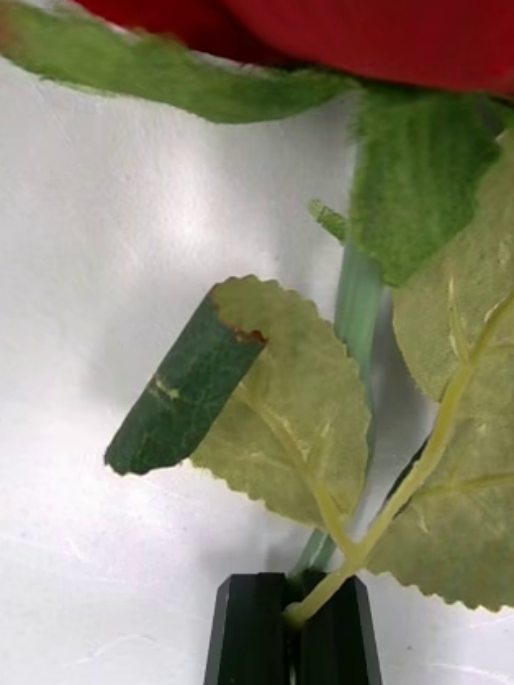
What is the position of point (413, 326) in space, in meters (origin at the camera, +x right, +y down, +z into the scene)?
(0.020, -0.002, 0.083)

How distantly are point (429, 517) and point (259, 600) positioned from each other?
27mm

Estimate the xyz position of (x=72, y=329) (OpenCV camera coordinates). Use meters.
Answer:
(-0.027, -0.002, 0.097)

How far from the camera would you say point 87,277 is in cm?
9.3

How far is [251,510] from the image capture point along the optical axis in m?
0.107

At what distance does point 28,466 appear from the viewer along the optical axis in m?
0.107

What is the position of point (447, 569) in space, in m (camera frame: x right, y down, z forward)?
(0.027, 0.032, 0.093)

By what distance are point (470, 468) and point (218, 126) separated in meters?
0.058

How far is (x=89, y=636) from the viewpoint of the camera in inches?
4.73

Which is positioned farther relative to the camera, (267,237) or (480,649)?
(480,649)

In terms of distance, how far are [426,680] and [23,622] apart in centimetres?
7.2

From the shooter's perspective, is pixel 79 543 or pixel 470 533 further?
pixel 79 543

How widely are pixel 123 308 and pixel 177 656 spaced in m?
0.066

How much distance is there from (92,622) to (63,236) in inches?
2.74

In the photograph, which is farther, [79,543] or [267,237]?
[79,543]

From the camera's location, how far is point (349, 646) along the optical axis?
0.091 metres

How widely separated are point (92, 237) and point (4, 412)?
0.108 feet

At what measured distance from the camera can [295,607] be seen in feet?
0.315

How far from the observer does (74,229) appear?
0.091m

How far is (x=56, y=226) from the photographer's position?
3.57 inches

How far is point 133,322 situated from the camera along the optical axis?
9.6 cm
